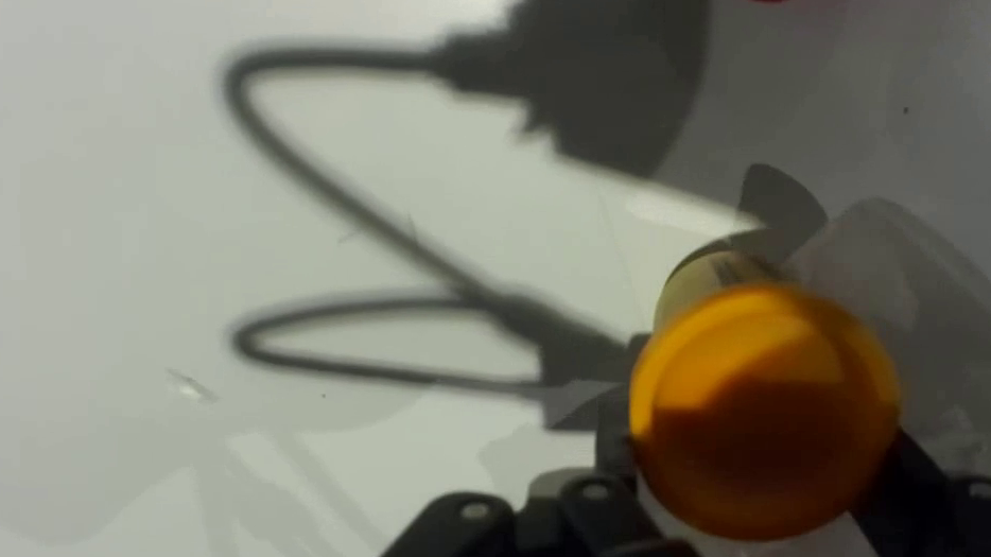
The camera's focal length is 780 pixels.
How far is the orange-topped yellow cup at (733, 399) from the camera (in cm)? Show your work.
True size ≈ 5.0 cm
Edges: (642, 354), (877, 471)
Size in the image = √((877 − 642)² + (471 − 354)²) = 263 px
Depth = focal length × true size ÷ size in the image = 780 × 5.0 ÷ 263 = 14.8 cm
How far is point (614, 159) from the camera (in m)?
0.196
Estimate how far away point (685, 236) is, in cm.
20.3
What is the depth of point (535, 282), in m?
0.211
